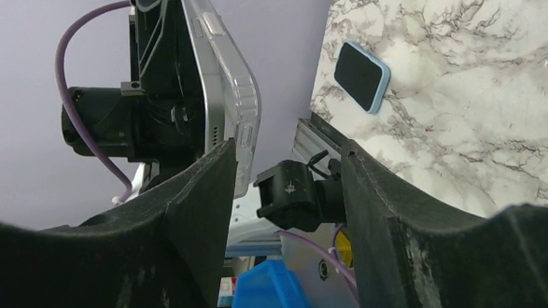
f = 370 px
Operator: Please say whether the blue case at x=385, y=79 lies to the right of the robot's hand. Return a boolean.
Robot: true
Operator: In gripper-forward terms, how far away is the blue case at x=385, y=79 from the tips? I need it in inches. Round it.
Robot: about 11 in
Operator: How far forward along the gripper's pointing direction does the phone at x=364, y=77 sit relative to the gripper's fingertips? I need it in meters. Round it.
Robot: about 0.30 m
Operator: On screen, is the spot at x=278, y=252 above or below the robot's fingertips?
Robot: below
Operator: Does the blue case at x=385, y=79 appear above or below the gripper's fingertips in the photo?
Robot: above
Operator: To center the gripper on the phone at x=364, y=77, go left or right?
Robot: right
